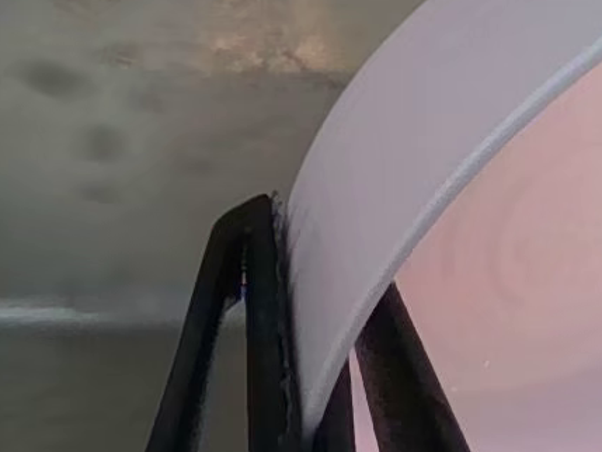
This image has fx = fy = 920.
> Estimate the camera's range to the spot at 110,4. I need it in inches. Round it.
about 14 inches
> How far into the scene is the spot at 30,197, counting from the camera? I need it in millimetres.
about 375 millimetres
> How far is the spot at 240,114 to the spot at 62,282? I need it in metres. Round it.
about 0.11 metres
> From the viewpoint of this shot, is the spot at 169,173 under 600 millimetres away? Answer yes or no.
yes
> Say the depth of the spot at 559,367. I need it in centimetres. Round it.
about 19 centimetres
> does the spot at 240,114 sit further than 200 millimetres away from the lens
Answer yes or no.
yes
